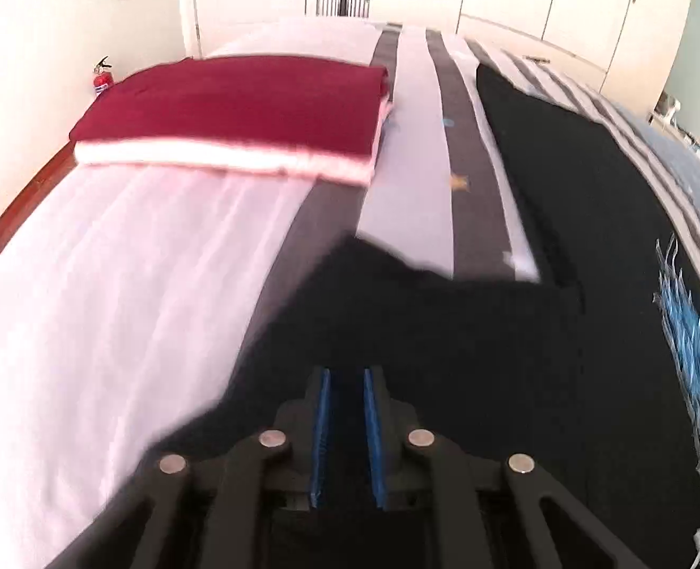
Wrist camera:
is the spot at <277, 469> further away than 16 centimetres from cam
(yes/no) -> No
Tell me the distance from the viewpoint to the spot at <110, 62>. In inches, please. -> 41.4 inches
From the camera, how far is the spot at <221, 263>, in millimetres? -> 172 millimetres
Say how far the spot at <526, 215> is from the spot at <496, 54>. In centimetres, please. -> 65.2 centimetres
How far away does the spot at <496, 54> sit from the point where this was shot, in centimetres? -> 58.0 centimetres
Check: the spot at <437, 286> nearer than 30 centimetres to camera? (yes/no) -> Yes
